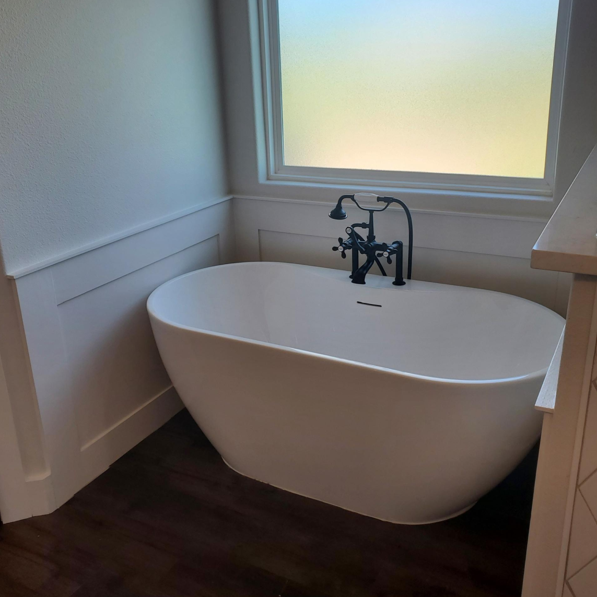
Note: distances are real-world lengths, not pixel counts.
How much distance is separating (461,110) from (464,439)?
1284 millimetres

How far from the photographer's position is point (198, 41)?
2.34 metres

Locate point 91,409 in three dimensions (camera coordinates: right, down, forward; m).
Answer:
(-0.73, 0.39, 2.04)

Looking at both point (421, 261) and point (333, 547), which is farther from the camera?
point (421, 261)

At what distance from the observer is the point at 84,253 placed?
1903 millimetres

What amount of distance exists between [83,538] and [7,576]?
225 mm

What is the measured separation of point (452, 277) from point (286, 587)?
1.29 meters

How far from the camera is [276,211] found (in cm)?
256

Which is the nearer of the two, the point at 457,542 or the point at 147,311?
the point at 457,542

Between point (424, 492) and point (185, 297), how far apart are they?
116 centimetres

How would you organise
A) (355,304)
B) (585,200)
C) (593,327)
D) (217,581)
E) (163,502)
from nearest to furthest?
(593,327) < (585,200) < (217,581) < (163,502) < (355,304)

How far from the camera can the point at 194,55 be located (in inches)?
91.3

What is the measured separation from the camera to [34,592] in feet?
5.34

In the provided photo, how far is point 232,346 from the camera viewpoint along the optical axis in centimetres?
177

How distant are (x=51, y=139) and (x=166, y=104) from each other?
0.58 meters

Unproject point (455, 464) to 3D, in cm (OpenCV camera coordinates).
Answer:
(44, 46, 161)

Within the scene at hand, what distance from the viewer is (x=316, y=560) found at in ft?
5.57

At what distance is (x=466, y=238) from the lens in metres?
2.20

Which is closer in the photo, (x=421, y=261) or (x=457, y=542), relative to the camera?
(x=457, y=542)

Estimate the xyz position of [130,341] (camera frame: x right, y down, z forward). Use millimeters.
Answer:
(-629, 163, 2181)

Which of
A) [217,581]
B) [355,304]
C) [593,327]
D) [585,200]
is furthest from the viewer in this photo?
[355,304]

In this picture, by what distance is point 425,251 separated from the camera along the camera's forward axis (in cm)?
231

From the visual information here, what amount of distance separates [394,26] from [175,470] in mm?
1862
